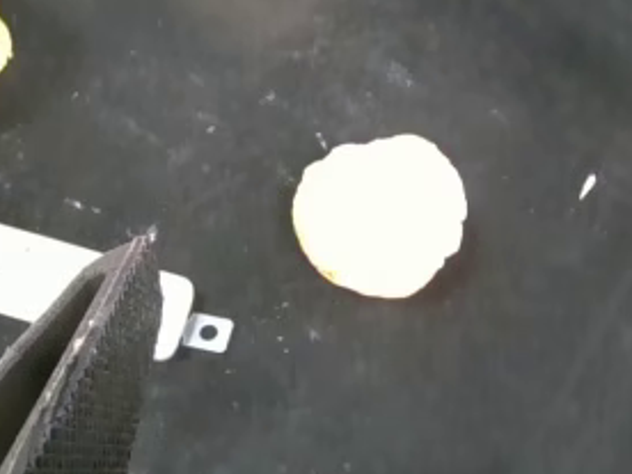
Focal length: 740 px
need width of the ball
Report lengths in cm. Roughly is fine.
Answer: 8
